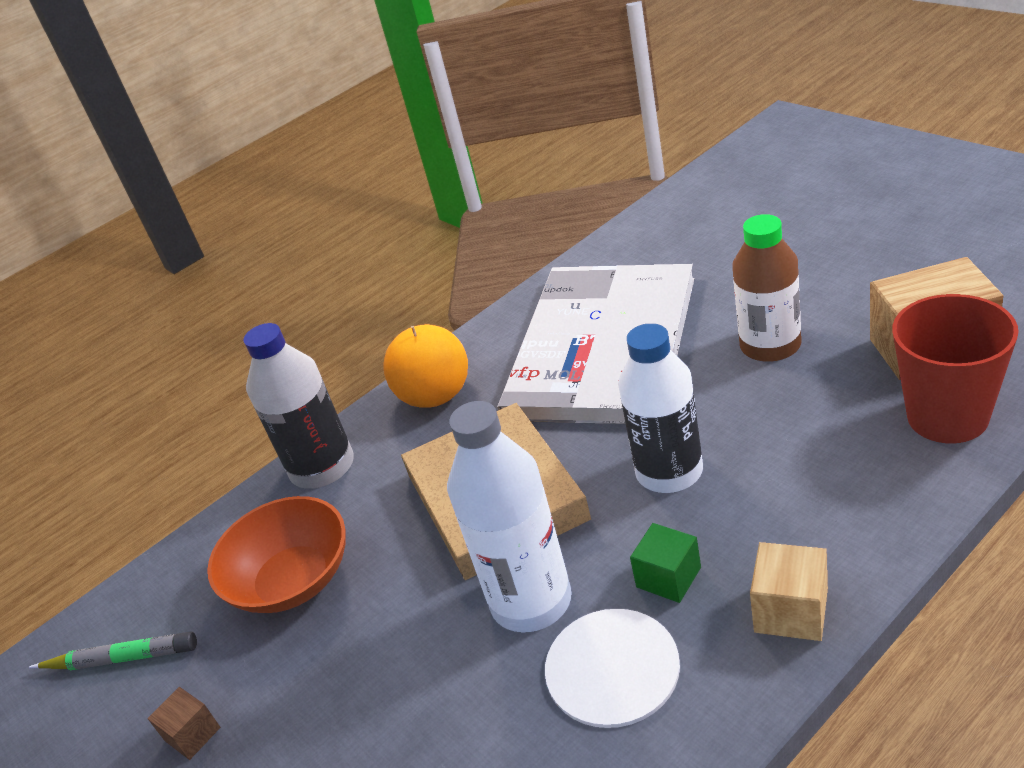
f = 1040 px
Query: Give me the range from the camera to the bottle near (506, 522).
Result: ~66.2 cm
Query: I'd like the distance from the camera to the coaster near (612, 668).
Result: ~69.1 cm
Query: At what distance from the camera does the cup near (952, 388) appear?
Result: ~73.8 cm
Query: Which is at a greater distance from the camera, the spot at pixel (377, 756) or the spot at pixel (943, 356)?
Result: the spot at pixel (943, 356)
